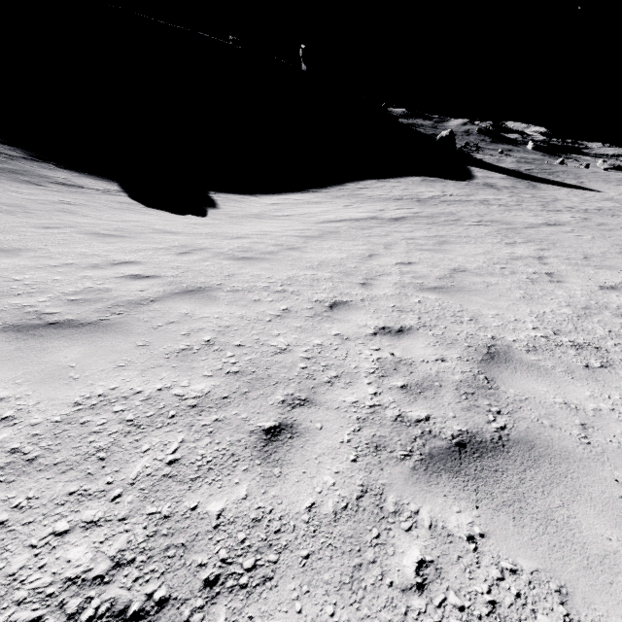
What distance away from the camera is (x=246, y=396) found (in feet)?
8.50

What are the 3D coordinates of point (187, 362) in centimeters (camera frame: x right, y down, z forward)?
(-118, 49, 296)

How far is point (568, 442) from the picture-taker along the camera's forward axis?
7.87ft

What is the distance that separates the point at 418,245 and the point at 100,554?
10.4 metres

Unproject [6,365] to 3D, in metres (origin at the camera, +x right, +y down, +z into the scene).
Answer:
(-2.58, 0.46, 2.63)

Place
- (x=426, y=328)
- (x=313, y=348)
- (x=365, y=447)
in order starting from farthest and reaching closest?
(x=426, y=328) → (x=313, y=348) → (x=365, y=447)

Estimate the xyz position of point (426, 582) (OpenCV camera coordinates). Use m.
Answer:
(0.55, 1.29, 1.48)

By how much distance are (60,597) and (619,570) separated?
2659mm

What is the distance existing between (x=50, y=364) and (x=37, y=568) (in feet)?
6.03

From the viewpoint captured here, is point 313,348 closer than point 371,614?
No

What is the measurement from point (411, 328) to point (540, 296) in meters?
3.38

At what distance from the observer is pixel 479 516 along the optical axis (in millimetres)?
1802

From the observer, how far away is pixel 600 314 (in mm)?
5109

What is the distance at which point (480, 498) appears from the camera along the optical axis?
1.91 meters

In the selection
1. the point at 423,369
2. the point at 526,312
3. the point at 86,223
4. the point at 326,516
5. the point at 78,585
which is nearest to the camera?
the point at 78,585

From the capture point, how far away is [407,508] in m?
1.81

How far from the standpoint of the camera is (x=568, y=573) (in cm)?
157

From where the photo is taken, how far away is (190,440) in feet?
6.91

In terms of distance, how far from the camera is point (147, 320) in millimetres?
3672

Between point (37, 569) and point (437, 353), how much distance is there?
3503mm

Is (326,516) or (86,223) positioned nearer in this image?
(326,516)

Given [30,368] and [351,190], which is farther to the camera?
[351,190]

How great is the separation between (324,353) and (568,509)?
86.2 inches
